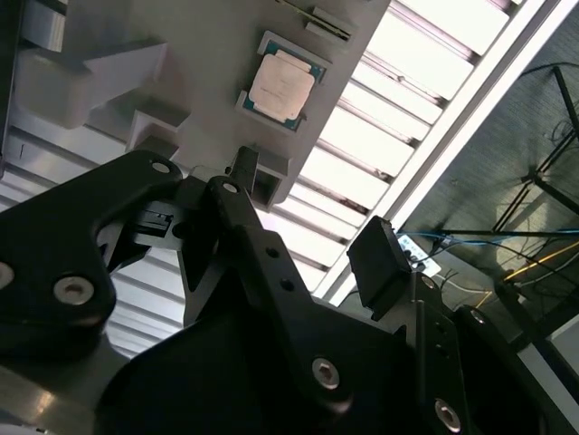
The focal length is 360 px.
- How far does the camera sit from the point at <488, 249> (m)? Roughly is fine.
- Around 1.35 m
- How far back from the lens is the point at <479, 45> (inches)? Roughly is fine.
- Around 11 in
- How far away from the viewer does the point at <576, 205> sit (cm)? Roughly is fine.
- Around 119 cm
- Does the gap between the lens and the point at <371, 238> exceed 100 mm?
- Yes
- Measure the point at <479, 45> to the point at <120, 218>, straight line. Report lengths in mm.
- Around 307 mm
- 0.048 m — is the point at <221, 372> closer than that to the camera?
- No
